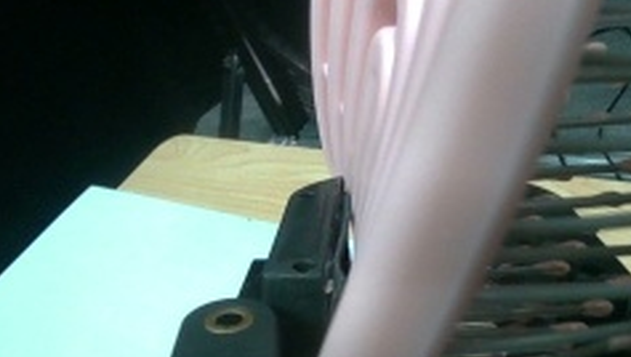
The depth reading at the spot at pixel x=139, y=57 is 1.3m.
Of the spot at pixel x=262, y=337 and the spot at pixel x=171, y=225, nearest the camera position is the spot at pixel x=262, y=337.
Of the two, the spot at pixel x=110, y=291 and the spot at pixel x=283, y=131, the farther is the spot at pixel x=283, y=131.
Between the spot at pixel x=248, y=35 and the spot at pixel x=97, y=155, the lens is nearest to the spot at pixel x=97, y=155.
